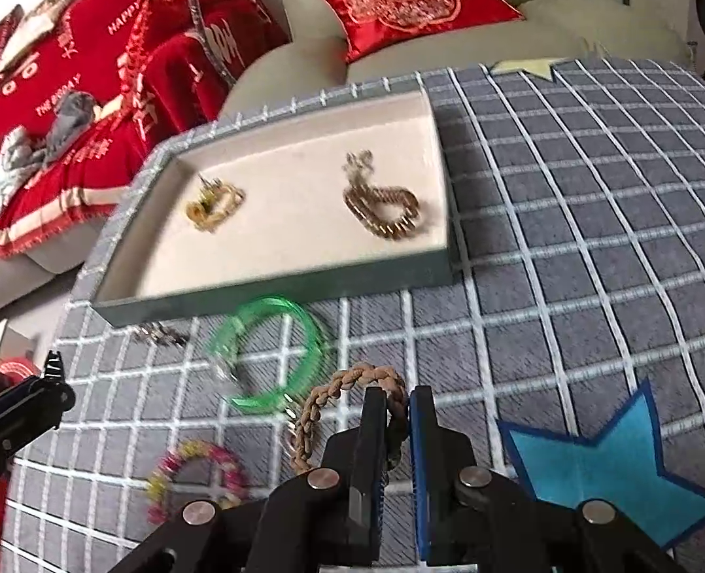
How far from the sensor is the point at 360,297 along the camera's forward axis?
0.830 feet

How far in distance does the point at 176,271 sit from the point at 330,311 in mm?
158

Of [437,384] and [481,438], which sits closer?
[481,438]

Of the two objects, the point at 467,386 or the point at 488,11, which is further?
the point at 488,11

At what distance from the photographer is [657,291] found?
0.625ft

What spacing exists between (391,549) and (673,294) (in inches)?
8.42

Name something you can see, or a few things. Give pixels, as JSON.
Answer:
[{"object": "tan braided bracelet", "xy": [333, 396]}]

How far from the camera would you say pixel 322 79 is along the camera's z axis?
2.267 feet

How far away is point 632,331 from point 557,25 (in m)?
0.784

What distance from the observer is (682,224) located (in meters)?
0.210

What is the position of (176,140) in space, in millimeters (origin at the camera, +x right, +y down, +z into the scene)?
(-256, -209, 514)

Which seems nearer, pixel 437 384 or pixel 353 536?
pixel 353 536

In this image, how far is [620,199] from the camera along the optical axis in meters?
0.239

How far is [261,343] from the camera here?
10.07 inches

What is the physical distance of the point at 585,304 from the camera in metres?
0.203

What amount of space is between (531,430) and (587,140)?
0.835 ft

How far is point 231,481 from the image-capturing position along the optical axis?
0.199 m

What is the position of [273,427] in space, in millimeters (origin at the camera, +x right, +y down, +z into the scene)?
(-46, 79, 216)
